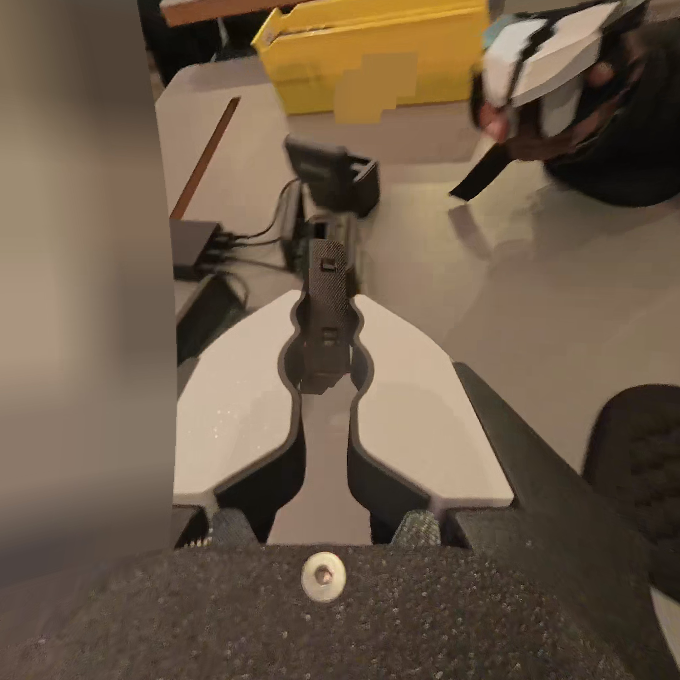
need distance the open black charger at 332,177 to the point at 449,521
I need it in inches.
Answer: roughly 13.4 inches
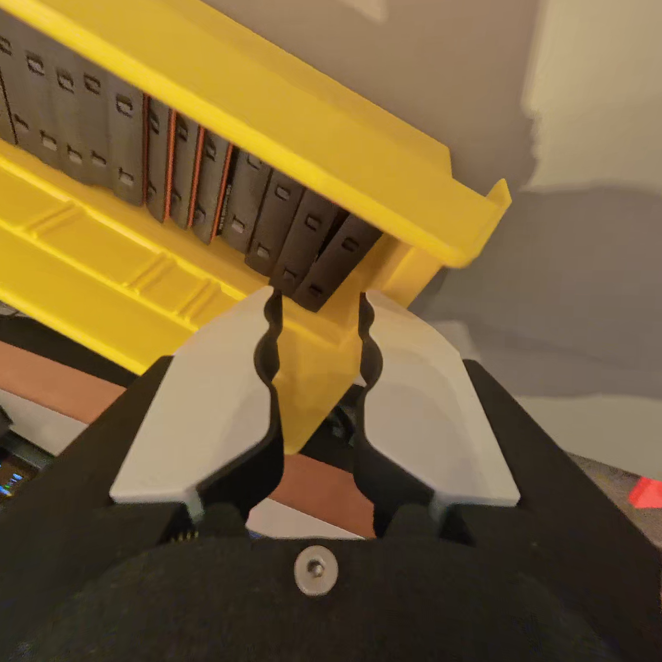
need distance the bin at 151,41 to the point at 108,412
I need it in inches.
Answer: roughly 3.1 inches
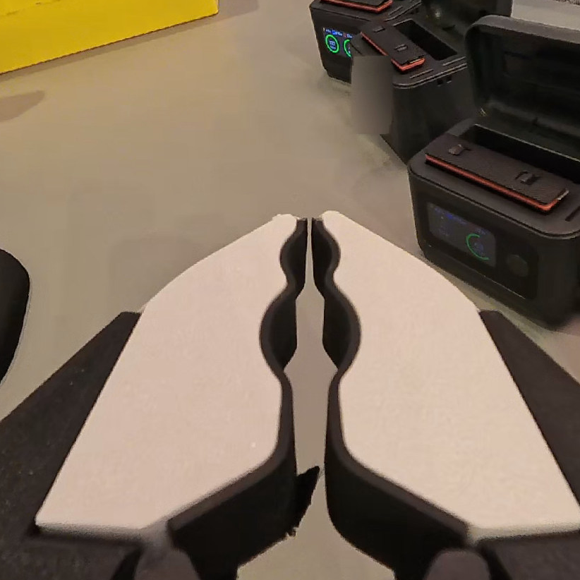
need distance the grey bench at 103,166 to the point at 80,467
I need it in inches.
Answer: roughly 13.6 inches
